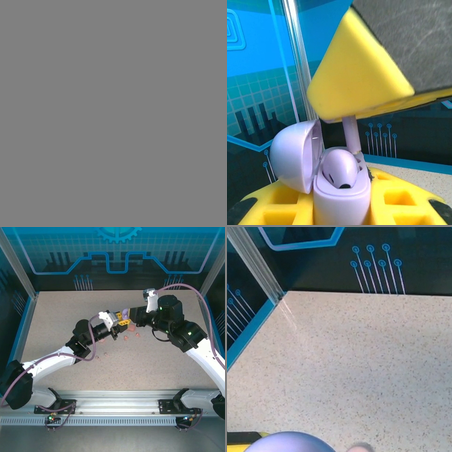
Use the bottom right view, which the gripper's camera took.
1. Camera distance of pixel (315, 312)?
Around 79.0 cm
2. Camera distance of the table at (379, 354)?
Around 61.5 cm
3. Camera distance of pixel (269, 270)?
Around 89.2 cm
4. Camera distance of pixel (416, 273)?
Around 66.0 cm
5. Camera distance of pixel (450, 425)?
Around 46.8 cm
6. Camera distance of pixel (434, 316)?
Around 63.6 cm
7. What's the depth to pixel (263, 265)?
Around 87.4 cm
